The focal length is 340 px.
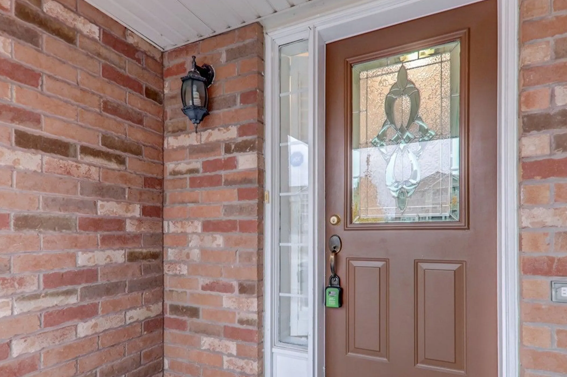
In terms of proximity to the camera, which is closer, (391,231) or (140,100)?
(391,231)

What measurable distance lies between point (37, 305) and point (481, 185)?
221cm

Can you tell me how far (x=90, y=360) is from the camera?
67.9 inches

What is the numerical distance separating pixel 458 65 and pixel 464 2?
0.30 metres

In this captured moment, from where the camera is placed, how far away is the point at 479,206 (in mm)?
1693

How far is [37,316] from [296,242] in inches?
54.4

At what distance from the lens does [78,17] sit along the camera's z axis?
6.29ft

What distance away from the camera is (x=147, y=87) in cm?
228

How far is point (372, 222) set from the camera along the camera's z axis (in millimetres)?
1916

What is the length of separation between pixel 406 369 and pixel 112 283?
5.56ft

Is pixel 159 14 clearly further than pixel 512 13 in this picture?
Yes

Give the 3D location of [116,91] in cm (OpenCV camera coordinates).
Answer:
(-97, -55, 207)

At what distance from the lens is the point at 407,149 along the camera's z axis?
189 cm

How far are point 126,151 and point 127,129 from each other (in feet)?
0.43

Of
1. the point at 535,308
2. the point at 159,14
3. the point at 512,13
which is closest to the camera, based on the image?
the point at 535,308

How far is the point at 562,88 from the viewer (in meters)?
1.43

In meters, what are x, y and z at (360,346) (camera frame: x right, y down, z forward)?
(0.44, 0.91, 1.84)

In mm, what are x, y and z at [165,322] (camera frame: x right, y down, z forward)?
(-792, 906, 2183)

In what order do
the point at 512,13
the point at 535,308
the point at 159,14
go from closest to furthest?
the point at 535,308
the point at 512,13
the point at 159,14

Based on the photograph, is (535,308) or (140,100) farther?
(140,100)

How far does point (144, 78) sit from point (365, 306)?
1.96 meters

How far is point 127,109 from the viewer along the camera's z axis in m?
2.12

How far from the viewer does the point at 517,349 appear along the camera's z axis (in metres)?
1.42
